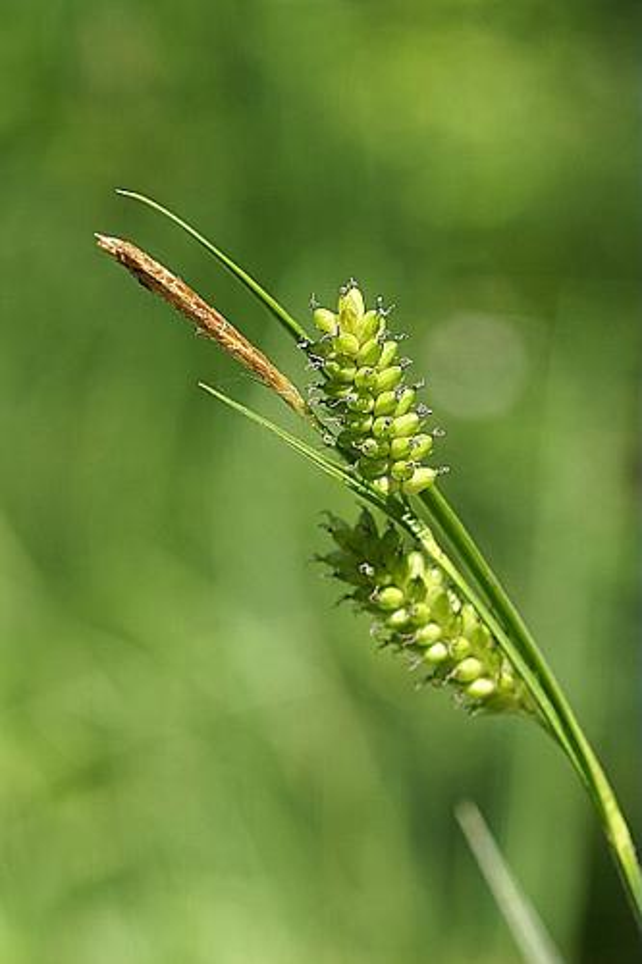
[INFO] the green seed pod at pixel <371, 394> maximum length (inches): 0.7
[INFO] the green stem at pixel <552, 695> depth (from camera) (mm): 235
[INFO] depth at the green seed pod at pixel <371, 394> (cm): 22.4
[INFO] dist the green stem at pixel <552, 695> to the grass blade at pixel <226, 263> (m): 0.047
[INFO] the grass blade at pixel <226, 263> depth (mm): 224
